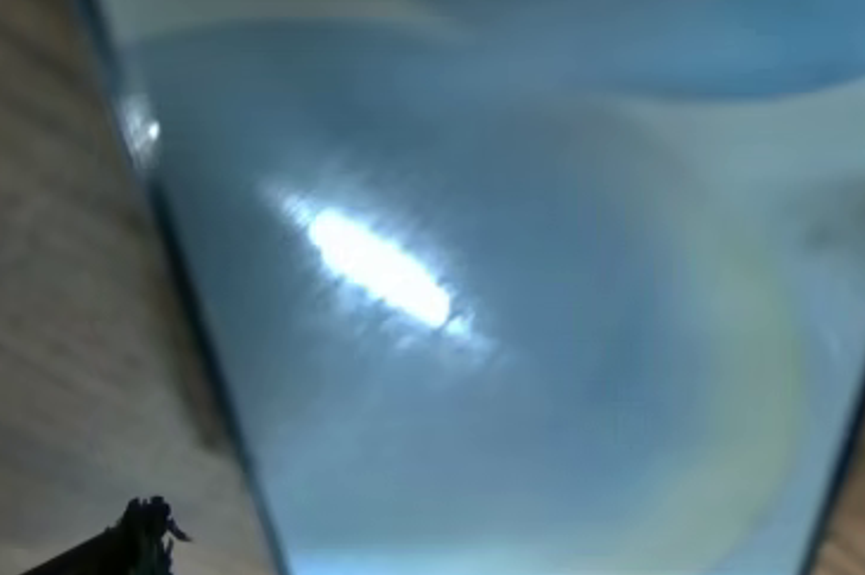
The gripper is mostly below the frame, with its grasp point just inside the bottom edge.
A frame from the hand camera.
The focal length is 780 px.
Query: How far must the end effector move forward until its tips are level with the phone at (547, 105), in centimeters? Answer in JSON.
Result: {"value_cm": 0.7}
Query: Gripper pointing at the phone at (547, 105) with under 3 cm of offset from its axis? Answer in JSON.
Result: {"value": false}
